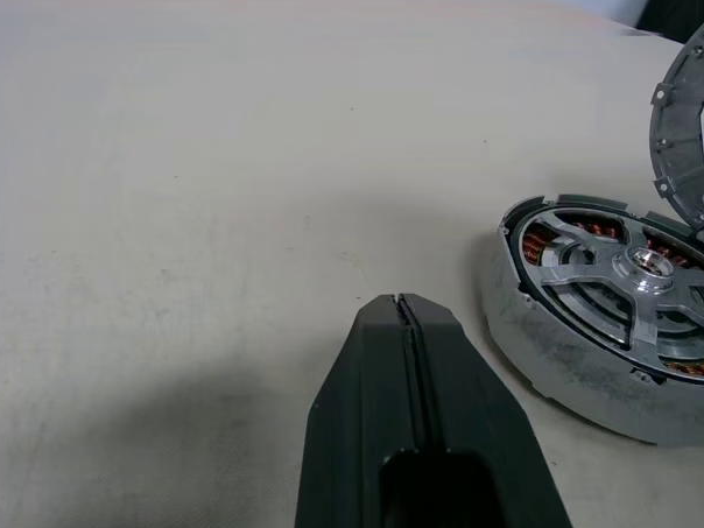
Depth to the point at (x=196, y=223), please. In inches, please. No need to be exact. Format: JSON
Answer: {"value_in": 7}
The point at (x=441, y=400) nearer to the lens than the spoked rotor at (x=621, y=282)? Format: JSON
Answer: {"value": true}
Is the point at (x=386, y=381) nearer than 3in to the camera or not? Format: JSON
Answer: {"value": true}
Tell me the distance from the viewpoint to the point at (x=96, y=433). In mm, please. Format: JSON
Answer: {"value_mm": 110}
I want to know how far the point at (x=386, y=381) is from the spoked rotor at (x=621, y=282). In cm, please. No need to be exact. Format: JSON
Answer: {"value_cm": 10}
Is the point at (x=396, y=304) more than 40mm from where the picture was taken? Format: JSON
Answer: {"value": true}
